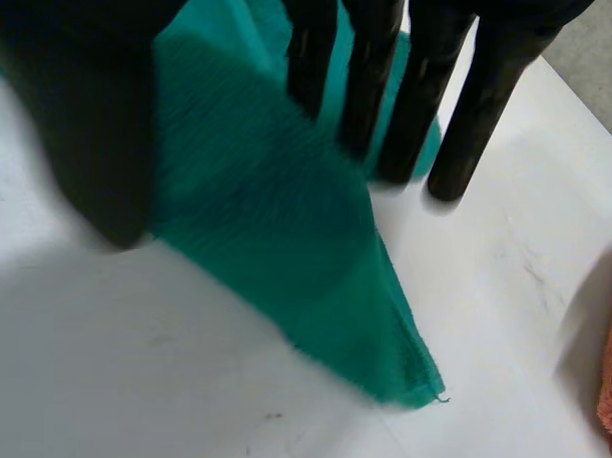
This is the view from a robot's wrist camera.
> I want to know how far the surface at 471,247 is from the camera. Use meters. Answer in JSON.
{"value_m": 0.23}
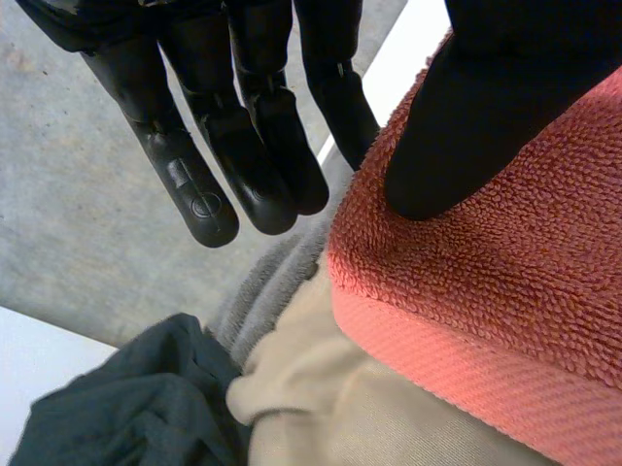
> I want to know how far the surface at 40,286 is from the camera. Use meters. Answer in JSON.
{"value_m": 0.56}
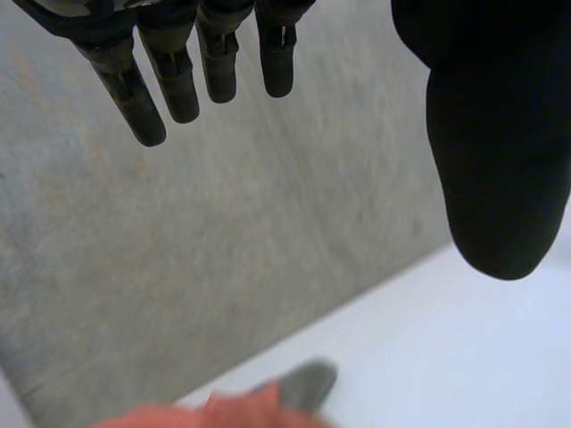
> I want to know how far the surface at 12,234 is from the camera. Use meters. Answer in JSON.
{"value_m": 0.56}
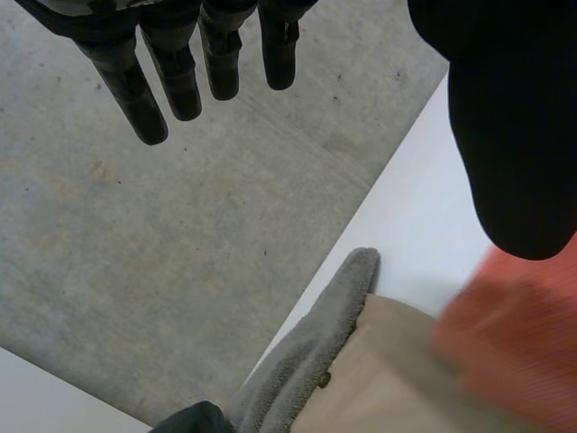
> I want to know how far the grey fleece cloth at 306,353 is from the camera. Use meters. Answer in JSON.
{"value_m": 0.36}
